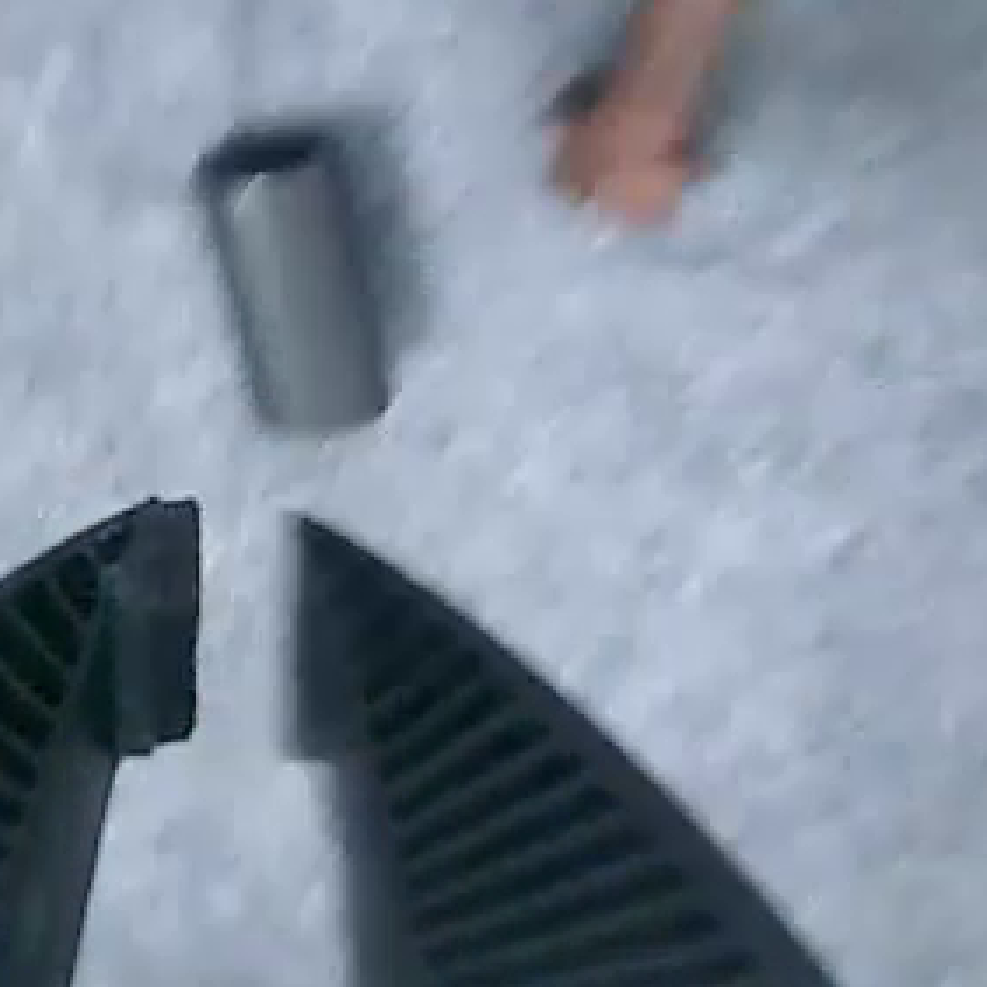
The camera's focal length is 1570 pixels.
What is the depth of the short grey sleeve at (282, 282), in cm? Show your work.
Real size ≈ 1.6 cm
Edge pixels: (230, 292), (371, 266)
Size in pixels = sqrt((371 - 230)^2 + (292 - 266)^2) = 143 px
Distance = focal length * real size / size in pixels = 1570 * 1.6 / 143 = 17.6 cm
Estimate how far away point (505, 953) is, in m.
0.083
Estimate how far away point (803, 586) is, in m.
0.214
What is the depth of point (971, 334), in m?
0.196
